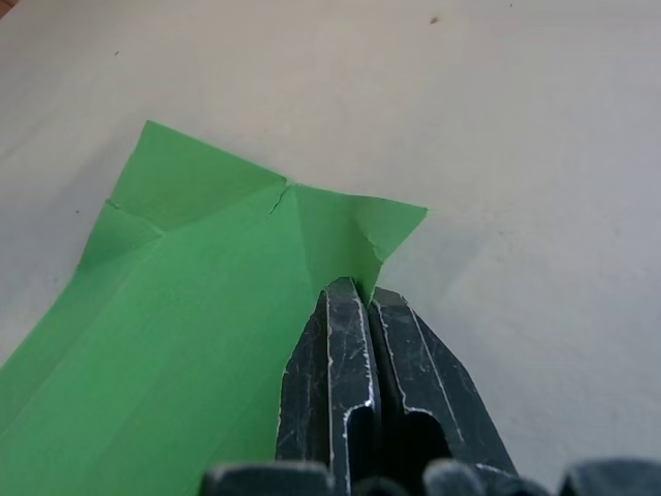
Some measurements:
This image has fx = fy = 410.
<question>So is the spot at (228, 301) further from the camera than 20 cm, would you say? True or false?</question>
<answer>false</answer>
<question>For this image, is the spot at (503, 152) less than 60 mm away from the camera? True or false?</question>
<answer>false</answer>
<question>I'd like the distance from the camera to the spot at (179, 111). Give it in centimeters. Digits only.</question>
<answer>18.7</answer>
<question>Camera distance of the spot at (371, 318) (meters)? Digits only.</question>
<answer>0.078</answer>
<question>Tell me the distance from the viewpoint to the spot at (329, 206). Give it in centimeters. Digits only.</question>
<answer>12.3</answer>
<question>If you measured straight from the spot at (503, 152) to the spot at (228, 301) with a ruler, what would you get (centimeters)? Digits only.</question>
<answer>9.1</answer>
